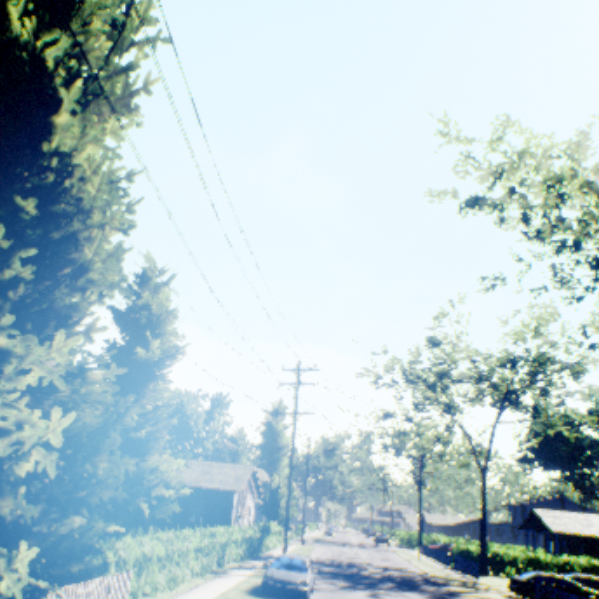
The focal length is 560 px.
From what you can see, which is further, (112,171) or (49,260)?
(112,171)

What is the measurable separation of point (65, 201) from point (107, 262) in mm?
1502

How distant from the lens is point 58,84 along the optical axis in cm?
1039

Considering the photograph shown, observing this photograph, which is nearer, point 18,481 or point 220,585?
point 18,481

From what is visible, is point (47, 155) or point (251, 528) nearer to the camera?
point (47, 155)

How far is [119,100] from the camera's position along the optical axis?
11522 millimetres

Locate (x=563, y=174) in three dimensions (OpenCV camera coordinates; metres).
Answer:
(9.84, -4.55, 24.25)

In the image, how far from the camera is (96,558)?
1317 cm

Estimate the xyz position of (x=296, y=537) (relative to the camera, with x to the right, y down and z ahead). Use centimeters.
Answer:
(-60, 3299, 7426)

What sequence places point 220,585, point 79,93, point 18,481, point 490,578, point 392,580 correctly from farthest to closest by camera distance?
1. point 490,578
2. point 392,580
3. point 220,585
4. point 79,93
5. point 18,481

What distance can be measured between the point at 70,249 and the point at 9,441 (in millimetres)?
4136

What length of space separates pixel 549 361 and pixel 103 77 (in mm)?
47451

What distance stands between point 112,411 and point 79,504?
2021 mm

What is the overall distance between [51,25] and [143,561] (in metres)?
14.7

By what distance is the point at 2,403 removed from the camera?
743cm

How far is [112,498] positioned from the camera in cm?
963

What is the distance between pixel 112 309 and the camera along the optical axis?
38152mm

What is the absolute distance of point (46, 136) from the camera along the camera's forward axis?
1035 centimetres

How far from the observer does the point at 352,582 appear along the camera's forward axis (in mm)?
30284

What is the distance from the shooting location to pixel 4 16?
9171mm

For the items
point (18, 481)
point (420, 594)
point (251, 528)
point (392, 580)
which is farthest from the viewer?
point (251, 528)

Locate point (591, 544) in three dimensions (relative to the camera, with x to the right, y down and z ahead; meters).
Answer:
(30.31, 26.30, 61.71)

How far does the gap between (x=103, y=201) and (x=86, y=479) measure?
16.6 ft
